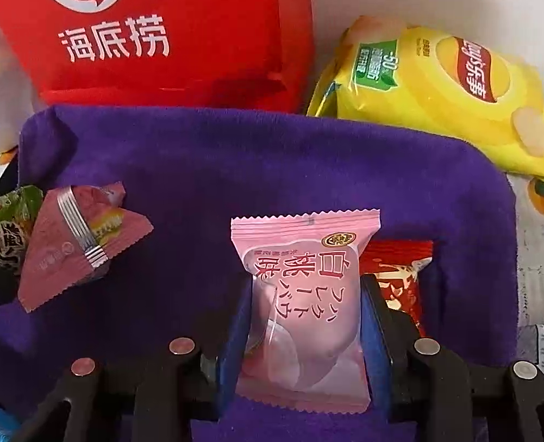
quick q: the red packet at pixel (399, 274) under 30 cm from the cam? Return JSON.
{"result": true}
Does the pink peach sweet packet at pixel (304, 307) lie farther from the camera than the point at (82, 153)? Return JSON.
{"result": false}
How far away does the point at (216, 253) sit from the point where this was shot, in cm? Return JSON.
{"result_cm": 18}
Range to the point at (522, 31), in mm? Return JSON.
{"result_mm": 191}
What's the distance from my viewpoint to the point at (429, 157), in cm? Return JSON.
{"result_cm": 17}
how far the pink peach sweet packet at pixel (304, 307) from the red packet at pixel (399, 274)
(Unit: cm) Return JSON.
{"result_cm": 6}
